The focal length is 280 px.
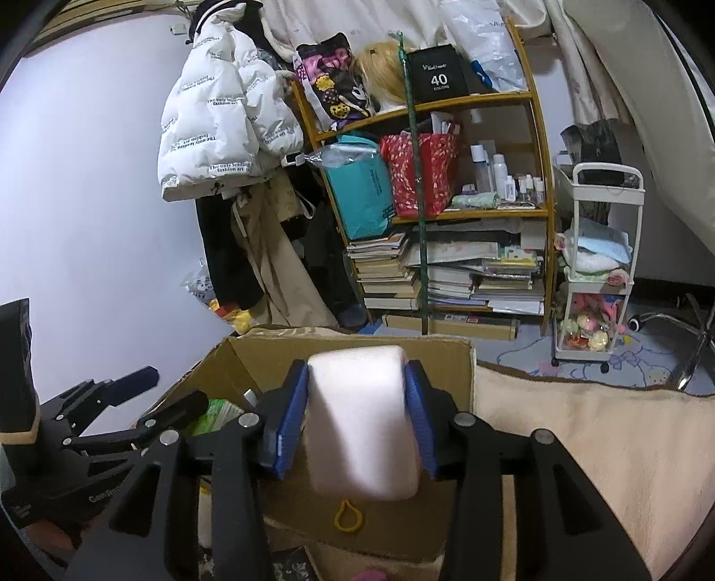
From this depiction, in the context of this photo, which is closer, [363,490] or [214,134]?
[363,490]

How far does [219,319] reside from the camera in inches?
46.35

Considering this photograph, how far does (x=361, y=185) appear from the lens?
75.2 cm

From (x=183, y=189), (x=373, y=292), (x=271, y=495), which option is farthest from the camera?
(x=373, y=292)

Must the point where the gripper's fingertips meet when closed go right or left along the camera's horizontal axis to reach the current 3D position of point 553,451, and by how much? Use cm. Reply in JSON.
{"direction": "right", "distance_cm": 5.5}

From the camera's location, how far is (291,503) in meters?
0.199

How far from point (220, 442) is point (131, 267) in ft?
3.827

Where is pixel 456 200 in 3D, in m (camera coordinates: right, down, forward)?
(0.300, -0.288, 0.755)

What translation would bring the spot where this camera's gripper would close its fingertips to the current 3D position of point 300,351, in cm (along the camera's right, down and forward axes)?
(-5.1, 1.2, 11.0)

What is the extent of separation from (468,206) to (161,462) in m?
0.832

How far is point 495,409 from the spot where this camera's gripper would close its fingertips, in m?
0.187

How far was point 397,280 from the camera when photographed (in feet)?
3.059

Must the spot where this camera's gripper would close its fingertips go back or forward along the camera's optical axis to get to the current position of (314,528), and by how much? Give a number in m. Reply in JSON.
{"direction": "forward", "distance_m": 0.043}

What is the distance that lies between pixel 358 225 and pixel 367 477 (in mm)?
811

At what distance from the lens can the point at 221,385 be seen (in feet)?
0.840

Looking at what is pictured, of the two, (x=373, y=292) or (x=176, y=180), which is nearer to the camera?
(x=176, y=180)

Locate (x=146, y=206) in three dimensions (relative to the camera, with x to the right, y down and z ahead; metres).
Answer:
(-0.858, -0.370, 0.847)

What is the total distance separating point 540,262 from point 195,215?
132.1cm

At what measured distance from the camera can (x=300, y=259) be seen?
0.988m

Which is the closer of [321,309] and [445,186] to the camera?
[445,186]

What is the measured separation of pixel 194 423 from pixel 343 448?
0.164m

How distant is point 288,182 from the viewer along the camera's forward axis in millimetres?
913

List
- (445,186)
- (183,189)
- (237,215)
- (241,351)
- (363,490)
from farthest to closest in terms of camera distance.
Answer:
(237,215)
(445,186)
(183,189)
(241,351)
(363,490)

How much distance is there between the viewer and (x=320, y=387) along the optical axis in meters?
0.113

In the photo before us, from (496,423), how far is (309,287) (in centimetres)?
87.6

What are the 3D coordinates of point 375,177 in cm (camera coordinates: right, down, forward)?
(5.6, -34.3, 74.7)

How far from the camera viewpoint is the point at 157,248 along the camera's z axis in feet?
2.981
